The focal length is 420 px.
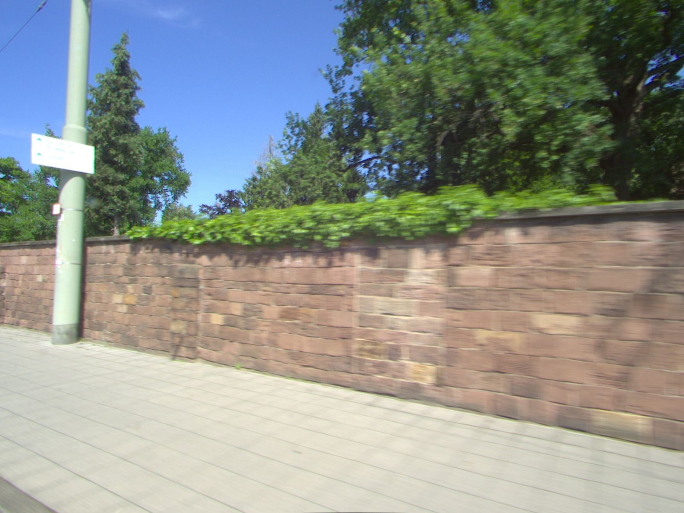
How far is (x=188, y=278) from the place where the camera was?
674 centimetres

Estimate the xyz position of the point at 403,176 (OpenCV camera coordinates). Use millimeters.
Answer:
(1700, -2116, 11543)

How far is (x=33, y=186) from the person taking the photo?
140ft

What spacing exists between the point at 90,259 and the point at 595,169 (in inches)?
607

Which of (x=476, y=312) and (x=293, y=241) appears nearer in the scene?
(x=476, y=312)

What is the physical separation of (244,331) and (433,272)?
291 cm

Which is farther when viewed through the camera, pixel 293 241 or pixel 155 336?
pixel 155 336

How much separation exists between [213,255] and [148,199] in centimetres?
4823

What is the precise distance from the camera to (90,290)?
8323 millimetres

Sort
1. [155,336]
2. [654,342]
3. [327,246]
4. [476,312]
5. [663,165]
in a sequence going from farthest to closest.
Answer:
[663,165], [155,336], [327,246], [476,312], [654,342]

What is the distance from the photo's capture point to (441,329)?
4362mm

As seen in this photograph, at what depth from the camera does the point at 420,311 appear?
4.51m

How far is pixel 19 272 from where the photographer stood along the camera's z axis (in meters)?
10.3

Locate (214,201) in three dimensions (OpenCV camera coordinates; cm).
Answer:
(-1976, -828, 6613)

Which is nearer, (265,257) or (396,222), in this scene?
(396,222)

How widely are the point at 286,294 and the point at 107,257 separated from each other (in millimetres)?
4464

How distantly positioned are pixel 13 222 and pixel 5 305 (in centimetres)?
3464

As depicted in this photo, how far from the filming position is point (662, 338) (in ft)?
10.9

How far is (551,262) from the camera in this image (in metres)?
3.83

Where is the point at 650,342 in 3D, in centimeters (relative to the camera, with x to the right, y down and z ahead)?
(254, 68, 338)

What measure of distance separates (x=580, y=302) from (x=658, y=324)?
1.91ft

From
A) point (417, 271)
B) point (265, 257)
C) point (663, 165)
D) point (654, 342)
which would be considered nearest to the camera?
point (654, 342)

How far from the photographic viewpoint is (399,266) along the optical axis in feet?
15.3
